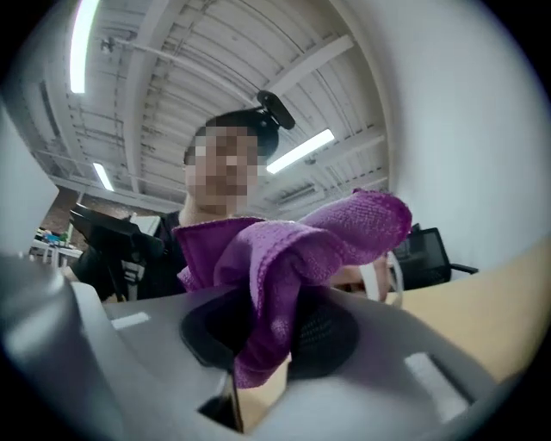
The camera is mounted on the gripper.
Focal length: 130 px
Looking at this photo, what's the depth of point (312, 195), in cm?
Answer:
359.6 cm
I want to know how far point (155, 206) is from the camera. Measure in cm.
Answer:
310.9 cm
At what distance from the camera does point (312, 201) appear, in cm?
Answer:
402.3 cm
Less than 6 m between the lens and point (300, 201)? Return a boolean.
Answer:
true
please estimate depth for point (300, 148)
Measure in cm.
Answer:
167.8 cm
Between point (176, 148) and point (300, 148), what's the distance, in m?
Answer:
2.180 m
